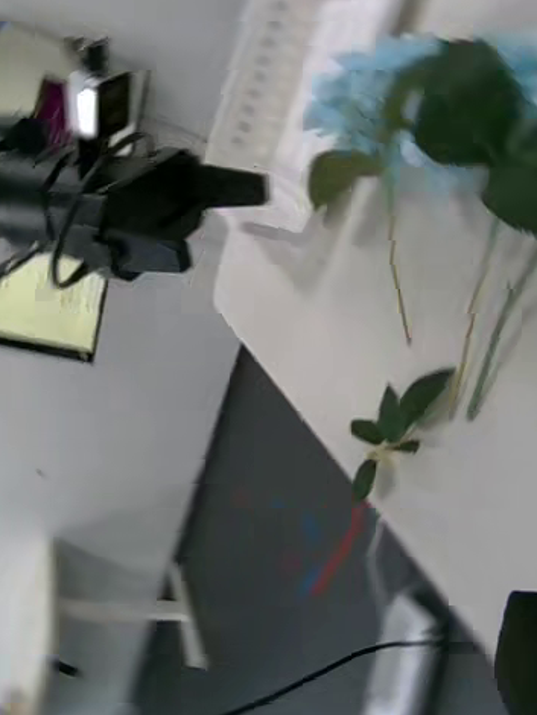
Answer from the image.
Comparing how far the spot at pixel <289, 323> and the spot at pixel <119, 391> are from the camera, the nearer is the spot at pixel <289, 323>.
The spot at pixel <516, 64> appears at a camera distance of 0.420 meters.
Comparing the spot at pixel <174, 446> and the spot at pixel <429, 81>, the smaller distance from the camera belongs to the spot at pixel <429, 81>.
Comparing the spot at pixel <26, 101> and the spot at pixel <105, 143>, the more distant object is the spot at pixel <26, 101>.
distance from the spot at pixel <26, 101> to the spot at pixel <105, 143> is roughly 1.838 meters
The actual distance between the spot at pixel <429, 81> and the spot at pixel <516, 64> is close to 0.066 meters.
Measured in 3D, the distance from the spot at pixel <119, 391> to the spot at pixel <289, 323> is 2.053 meters.
